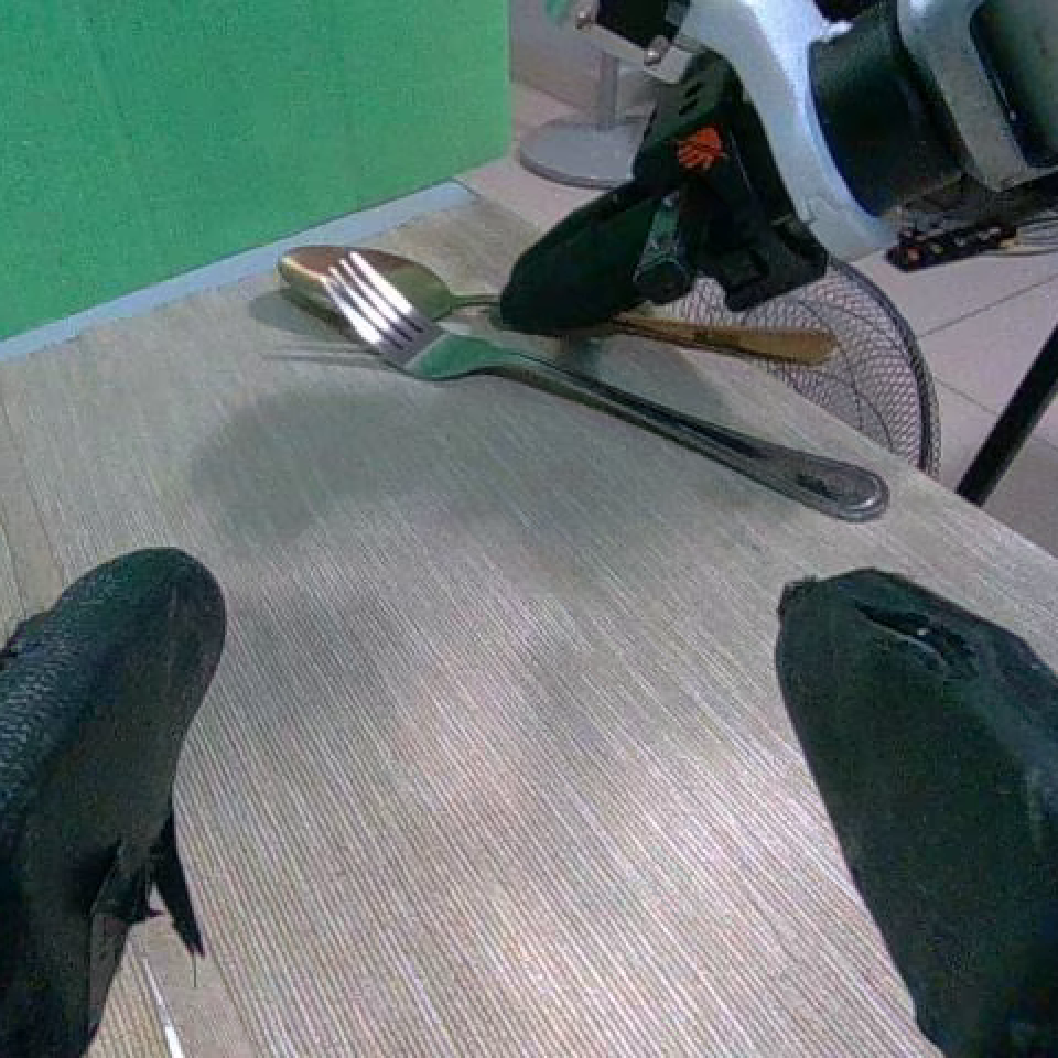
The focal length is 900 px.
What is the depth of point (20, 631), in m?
0.08
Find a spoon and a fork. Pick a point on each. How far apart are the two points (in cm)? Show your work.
Spoon: at (305, 265), depth ≈ 31.8 cm
Fork: at (411, 342), depth ≈ 29.9 cm
Gap across the image ≈ 4.9 cm
Depth gap = 31.8 - 29.9 = 1.9 cm
Total distance = sqrt(gap across the image^2 + depth gap^2) = sqrt(4.9^2 + 1.9^2) = 5.3 cm
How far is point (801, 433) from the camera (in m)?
0.27
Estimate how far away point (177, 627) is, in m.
0.09
